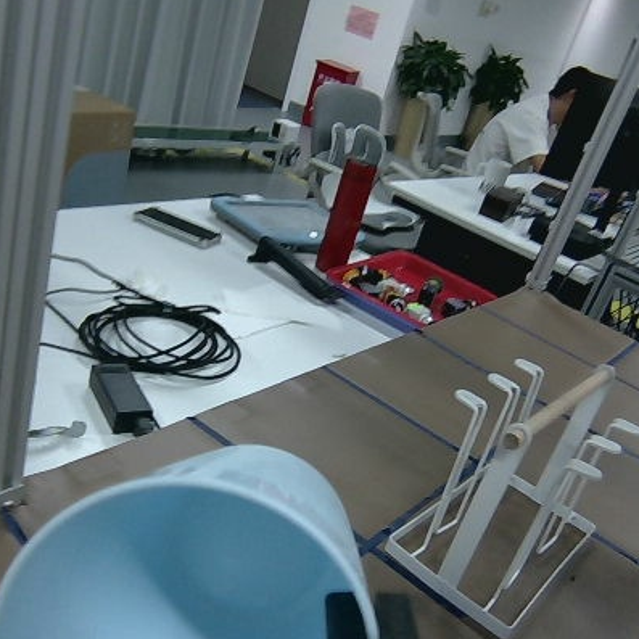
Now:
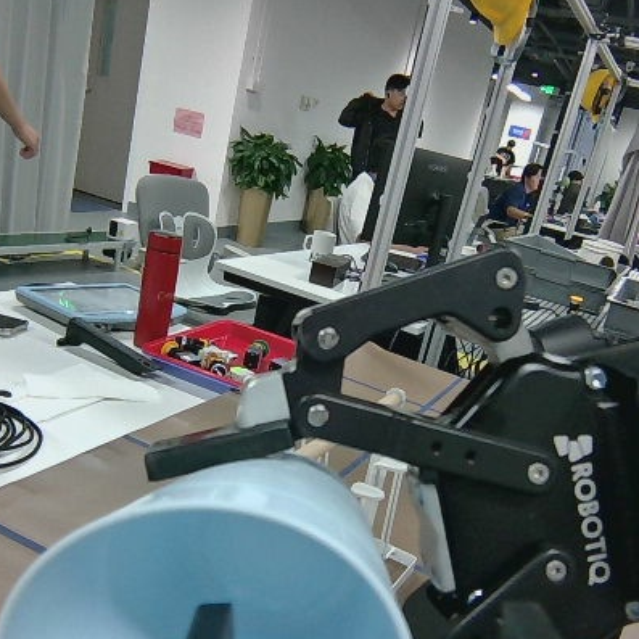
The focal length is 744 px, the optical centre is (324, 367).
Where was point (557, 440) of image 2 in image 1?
moved
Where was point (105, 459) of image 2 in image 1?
[309, 389]
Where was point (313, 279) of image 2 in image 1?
[483, 211]
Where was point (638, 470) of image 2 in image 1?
moved
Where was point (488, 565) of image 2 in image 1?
moved
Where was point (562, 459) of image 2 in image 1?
moved
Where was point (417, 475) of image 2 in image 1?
moved
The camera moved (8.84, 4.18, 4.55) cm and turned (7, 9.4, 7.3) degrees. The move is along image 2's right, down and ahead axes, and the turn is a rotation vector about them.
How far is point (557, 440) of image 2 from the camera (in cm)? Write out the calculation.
Same point in image 1: it moved, so can't triangulate
Estimated depth ≈ 18.8 cm
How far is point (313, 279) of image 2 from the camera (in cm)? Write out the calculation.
Same point in image 1: (483, 211)
Lens distortion: small
Corrected for the turn = (483, 211) rotated by (-7, -9.4, -7.3) degrees = (343, 295)
Parallax in x = 343 − 313 = 30 px
Pixels from centre = 343 − 324 = 19 px
Depth = (focal length × move right − pixels from centre × move ahead) ÷ parallax = (744 × 8.84 − 19 × 4.55) ÷ 30 = (6576.96 − 86.45) ÷ 30 = 6490.51 ÷ 30 = 216.4 cm
